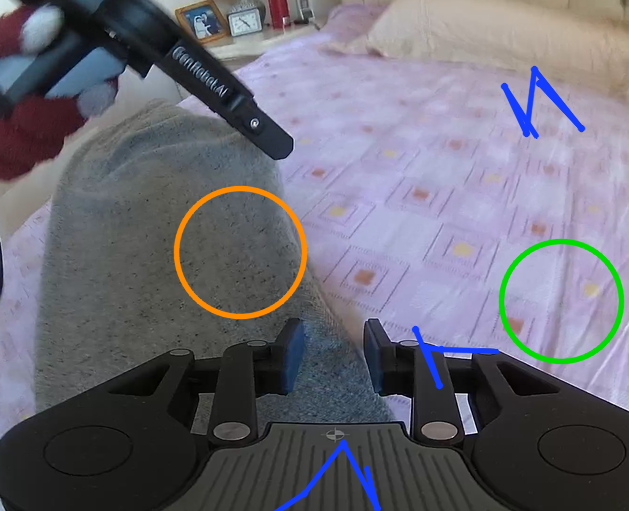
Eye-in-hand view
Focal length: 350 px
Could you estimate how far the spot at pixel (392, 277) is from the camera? 0.195 m.
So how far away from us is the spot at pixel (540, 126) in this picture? 0.307 m.
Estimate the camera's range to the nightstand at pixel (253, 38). 0.917 m.
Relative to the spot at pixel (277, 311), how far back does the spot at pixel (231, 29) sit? 0.844 m.
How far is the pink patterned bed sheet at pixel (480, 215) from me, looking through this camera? 0.221 m.
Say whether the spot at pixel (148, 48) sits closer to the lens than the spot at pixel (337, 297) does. Yes.
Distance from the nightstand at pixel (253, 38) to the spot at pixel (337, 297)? 1.019 m.
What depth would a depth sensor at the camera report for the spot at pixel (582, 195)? 0.222 m.
